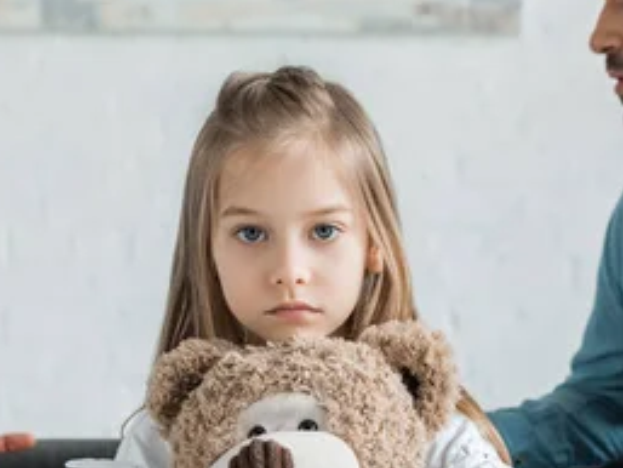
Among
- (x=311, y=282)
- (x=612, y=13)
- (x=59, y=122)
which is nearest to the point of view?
(x=311, y=282)

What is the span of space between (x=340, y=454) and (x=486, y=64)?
2.17m

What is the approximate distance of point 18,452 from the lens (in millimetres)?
2000

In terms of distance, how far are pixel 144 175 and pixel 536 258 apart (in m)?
0.86

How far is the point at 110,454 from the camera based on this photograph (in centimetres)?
198

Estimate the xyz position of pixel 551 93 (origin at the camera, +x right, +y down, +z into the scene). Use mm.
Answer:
(513, -300, 3393)

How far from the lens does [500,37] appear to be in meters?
3.38

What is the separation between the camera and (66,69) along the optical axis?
336cm

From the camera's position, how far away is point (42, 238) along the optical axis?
3.36 meters

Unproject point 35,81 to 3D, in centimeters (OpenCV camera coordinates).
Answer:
(-58, -32, 336)

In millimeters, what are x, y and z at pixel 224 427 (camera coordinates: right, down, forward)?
(-74, 165, 1347)

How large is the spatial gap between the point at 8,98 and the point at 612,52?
1.65m

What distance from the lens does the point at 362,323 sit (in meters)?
1.60

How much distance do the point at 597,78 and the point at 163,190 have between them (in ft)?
3.14

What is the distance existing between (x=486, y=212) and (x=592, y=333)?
49.6 inches

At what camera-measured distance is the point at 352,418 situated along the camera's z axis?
134 centimetres

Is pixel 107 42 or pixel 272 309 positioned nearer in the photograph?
pixel 272 309

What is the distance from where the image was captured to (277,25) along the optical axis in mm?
3361

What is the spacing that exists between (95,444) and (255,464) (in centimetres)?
78

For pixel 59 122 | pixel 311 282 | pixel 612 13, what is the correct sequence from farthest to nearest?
pixel 59 122, pixel 612 13, pixel 311 282

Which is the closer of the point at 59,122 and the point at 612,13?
the point at 612,13

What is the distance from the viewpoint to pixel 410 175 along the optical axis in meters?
3.38

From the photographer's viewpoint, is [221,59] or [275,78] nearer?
[275,78]
